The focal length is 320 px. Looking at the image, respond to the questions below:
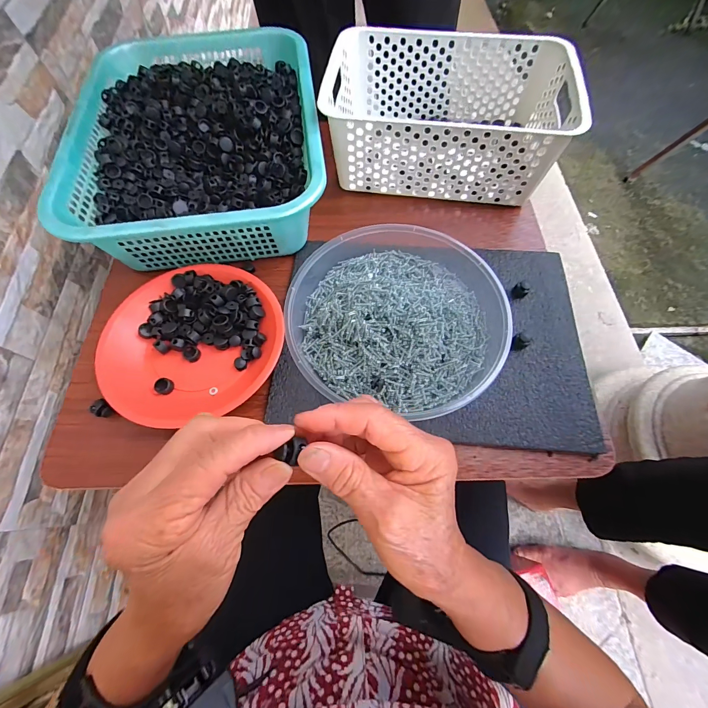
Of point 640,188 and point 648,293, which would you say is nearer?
point 648,293

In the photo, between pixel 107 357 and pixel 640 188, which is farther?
pixel 640 188

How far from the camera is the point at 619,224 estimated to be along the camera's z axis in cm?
118.4

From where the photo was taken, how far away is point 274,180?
0.406m

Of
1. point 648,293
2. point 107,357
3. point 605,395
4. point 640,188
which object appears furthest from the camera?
point 640,188

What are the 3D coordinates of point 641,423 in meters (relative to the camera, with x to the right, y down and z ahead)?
(0.588, 0.142, 0.663)

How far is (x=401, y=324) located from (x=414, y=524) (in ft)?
0.670

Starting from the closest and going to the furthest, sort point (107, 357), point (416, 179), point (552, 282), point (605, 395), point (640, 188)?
1. point (107, 357)
2. point (552, 282)
3. point (416, 179)
4. point (605, 395)
5. point (640, 188)

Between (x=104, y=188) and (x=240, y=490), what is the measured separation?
17.03 inches

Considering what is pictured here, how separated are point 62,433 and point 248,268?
0.271 m

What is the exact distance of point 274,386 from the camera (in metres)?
0.349

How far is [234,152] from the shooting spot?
42.3 centimetres

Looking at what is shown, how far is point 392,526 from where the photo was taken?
0.162 m

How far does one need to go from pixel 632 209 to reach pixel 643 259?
9.12 inches

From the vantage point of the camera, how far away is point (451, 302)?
0.363 meters

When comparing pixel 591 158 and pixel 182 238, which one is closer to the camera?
pixel 182 238

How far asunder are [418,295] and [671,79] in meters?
2.209

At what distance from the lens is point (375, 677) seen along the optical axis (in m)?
0.261

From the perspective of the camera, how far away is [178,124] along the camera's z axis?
44.8cm

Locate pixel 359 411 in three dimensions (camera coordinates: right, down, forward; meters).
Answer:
(0.003, 0.032, 0.181)

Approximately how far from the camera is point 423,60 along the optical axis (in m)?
0.463

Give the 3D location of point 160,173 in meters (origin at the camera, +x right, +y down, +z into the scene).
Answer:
(-0.243, -0.226, 0.406)

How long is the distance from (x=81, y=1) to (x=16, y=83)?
24.7cm
